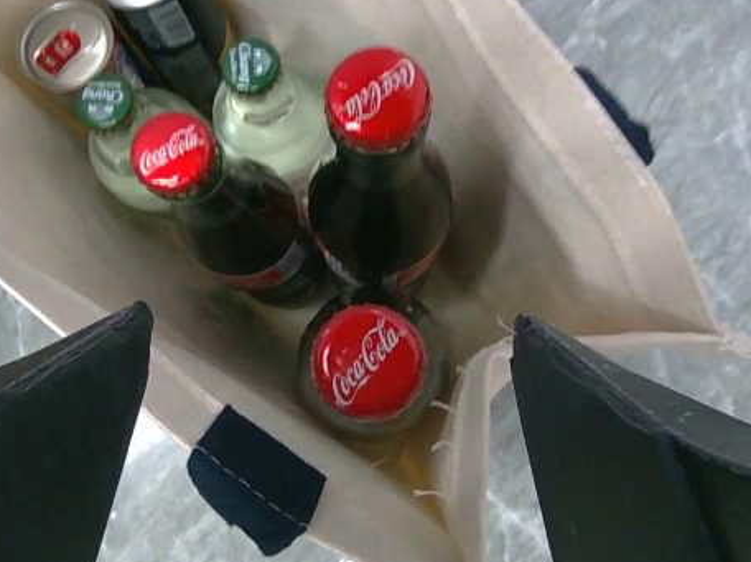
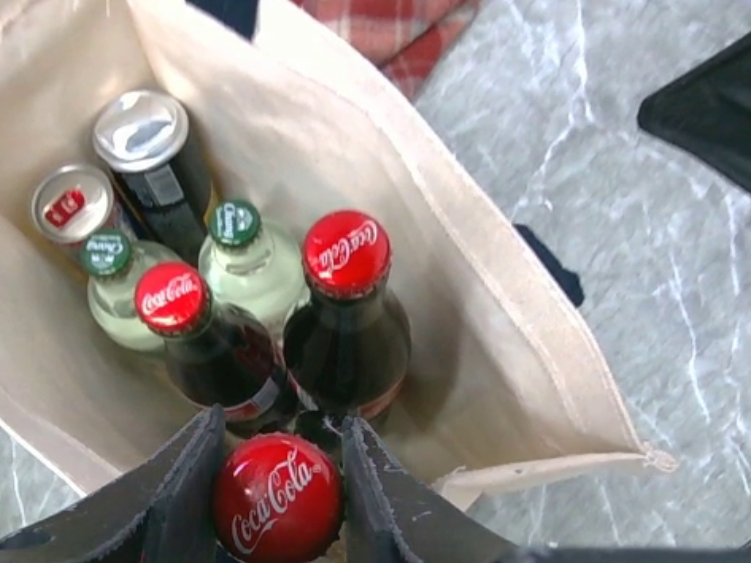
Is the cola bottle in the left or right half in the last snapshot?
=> left
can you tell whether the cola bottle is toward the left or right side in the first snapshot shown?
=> left
